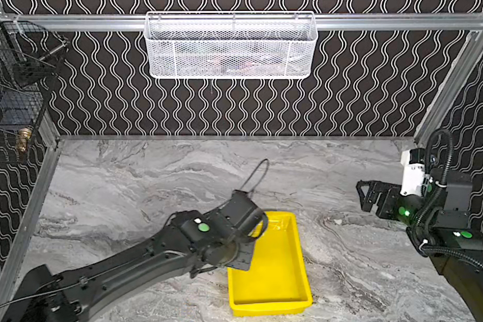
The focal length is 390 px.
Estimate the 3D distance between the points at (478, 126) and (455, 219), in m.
0.515
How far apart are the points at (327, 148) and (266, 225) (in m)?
0.643
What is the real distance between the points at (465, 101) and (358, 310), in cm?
65.0
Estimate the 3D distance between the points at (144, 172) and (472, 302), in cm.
85.6
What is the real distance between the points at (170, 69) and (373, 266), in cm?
68.7
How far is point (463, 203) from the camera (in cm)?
61.7
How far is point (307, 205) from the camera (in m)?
1.074
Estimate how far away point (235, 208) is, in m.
0.627
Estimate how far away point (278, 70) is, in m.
0.923
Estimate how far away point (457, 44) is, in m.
1.010
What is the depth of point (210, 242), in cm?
56.6
